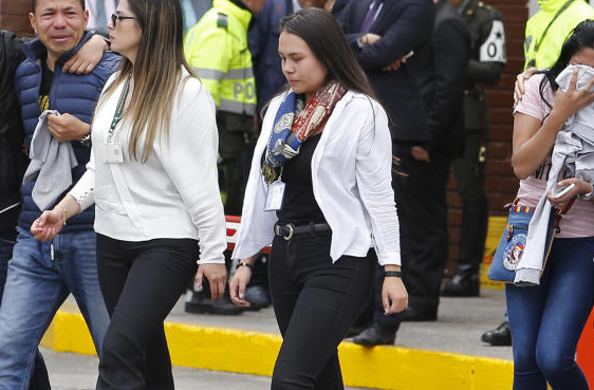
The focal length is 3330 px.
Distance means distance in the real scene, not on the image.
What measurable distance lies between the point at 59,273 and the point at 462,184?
12521 mm

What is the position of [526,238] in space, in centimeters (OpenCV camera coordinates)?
(90, 17, 1299)

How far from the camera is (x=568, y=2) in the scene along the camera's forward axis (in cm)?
1837

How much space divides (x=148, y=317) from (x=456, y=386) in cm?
732

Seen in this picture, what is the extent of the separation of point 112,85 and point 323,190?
1.07m

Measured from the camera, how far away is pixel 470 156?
976 inches

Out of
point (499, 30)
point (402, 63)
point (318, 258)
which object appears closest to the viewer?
point (318, 258)

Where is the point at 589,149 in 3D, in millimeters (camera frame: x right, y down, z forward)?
(1138, -177, 12986)

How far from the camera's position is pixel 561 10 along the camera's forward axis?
1826 cm

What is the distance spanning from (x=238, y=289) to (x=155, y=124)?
2.11 ft

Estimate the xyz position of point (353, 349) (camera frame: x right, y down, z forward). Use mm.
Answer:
(329, 898, 19358)

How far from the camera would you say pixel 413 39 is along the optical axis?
19591mm

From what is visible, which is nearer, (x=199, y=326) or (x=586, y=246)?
(x=586, y=246)

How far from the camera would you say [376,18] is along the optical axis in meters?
19.8

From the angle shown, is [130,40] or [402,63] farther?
[402,63]

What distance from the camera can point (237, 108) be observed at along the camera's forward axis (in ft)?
72.2

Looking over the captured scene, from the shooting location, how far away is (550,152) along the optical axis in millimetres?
13069

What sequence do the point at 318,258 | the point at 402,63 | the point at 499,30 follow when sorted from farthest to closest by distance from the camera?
the point at 499,30 > the point at 402,63 > the point at 318,258

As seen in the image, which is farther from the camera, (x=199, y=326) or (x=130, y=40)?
(x=199, y=326)

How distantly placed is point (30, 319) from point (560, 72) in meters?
2.33

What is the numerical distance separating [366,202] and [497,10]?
1417 cm

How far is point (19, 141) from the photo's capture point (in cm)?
1280

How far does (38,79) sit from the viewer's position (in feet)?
41.2
